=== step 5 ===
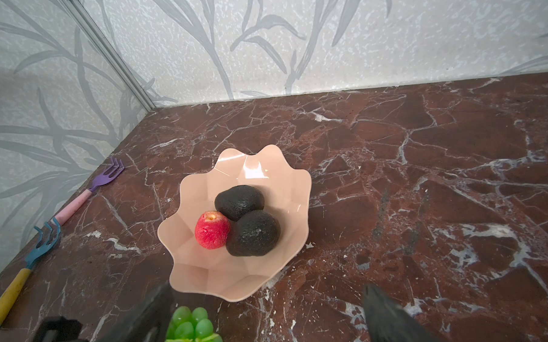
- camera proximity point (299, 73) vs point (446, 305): point (446, 305)
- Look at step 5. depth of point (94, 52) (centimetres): 66.6
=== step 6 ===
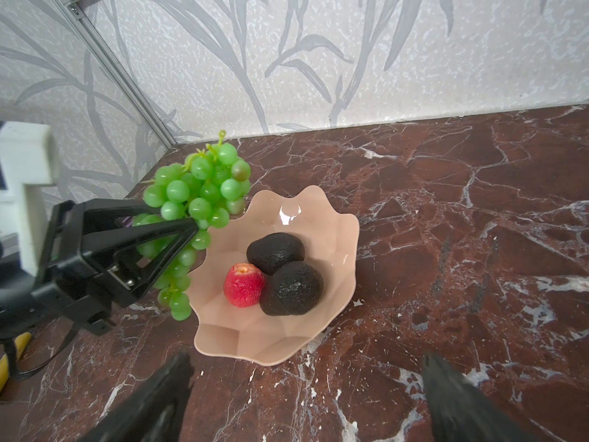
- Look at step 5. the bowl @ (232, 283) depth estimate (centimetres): 27.2
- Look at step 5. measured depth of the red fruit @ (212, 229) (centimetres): 30.8
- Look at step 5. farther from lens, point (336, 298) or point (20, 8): point (20, 8)
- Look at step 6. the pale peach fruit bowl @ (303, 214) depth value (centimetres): 40.3
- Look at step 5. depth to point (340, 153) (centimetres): 41.5
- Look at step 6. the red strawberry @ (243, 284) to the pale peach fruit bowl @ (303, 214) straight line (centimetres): 14.1
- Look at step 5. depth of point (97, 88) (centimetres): 67.8
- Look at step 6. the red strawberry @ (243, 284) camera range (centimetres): 32.9
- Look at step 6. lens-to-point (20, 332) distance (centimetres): 19.7
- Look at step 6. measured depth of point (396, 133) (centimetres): 51.0
